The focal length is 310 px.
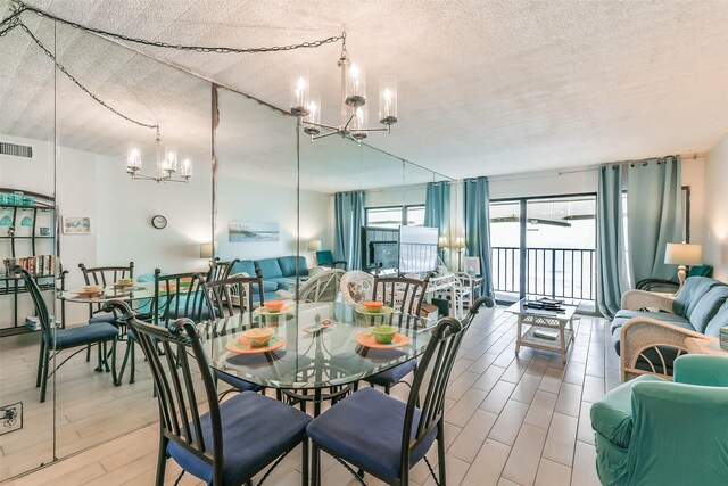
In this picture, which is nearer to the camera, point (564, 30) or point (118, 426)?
point (564, 30)

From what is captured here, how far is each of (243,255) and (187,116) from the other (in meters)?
1.22

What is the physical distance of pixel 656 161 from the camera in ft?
14.5

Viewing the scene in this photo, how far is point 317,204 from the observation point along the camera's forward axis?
3.82m

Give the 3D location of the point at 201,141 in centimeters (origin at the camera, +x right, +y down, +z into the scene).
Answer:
(-130, -81, 250)

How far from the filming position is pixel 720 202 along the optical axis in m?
3.58

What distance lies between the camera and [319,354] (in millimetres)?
1622

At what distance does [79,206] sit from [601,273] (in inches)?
243

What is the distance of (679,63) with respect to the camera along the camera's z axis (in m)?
2.01

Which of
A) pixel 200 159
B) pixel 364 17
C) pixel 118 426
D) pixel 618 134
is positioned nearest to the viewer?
pixel 364 17

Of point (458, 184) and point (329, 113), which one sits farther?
point (458, 184)

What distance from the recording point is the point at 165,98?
2297 mm

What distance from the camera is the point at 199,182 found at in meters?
2.49

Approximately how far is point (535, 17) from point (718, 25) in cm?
100

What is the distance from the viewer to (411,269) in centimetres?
492

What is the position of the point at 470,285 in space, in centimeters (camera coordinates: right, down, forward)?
(183, 72, 536)

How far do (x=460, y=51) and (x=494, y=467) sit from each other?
241 cm

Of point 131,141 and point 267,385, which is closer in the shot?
point 267,385

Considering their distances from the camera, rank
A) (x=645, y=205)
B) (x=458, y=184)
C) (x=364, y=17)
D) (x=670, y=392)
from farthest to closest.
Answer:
(x=458, y=184), (x=645, y=205), (x=364, y=17), (x=670, y=392)

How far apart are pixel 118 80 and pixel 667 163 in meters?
6.28

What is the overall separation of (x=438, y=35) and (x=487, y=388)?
8.57ft

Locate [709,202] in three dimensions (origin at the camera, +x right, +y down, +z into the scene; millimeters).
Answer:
(4421, -524, 3986)

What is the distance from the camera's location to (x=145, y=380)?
2498 millimetres
